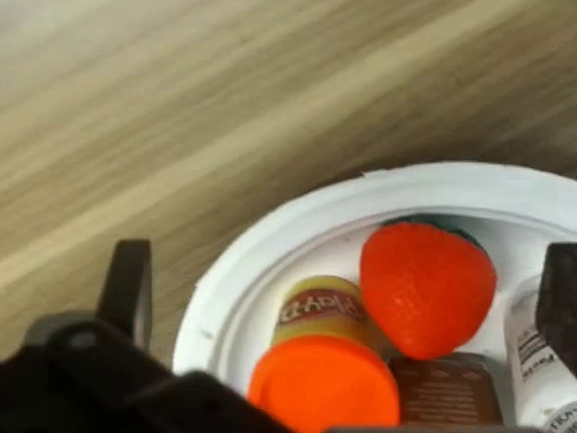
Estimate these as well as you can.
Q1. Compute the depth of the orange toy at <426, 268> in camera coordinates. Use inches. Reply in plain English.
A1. From where the picture was taken, the orange toy at <426, 268> is about 9.5 in away.

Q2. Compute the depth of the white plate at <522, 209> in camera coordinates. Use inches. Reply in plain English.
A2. From where the picture was taken, the white plate at <522, 209> is about 9.5 in away.

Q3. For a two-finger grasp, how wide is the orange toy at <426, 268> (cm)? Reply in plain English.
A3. The orange toy at <426, 268> is approximately 4.4 cm in width.

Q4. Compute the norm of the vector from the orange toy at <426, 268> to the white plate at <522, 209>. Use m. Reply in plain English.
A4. Straight-line distance, the orange toy at <426, 268> to the white plate at <522, 209>: 0.038 m.

